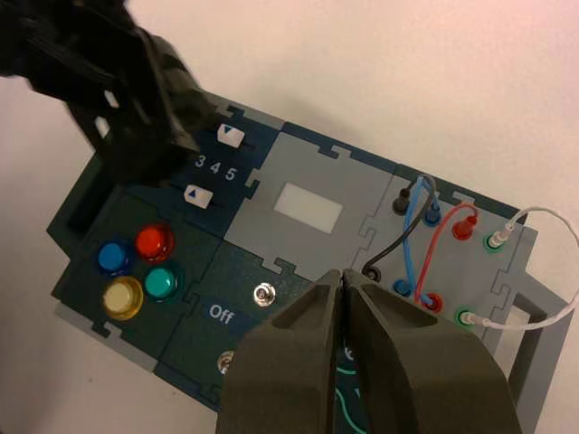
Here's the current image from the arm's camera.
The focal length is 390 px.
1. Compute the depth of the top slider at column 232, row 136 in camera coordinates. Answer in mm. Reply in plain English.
The top slider at column 232, row 136 has a depth from the camera of 315 mm.
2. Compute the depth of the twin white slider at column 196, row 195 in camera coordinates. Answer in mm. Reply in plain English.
The twin white slider at column 196, row 195 has a depth from the camera of 300 mm.
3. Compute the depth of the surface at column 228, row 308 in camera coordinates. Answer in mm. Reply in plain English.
The surface at column 228, row 308 has a depth from the camera of 285 mm.
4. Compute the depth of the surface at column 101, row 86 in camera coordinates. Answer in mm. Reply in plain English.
The surface at column 101, row 86 has a depth from the camera of 217 mm.
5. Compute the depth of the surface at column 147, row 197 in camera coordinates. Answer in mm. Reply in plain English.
The surface at column 147, row 197 has a depth from the camera of 323 mm.
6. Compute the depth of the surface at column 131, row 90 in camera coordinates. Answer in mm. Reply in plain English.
The surface at column 131, row 90 has a depth from the camera of 216 mm.
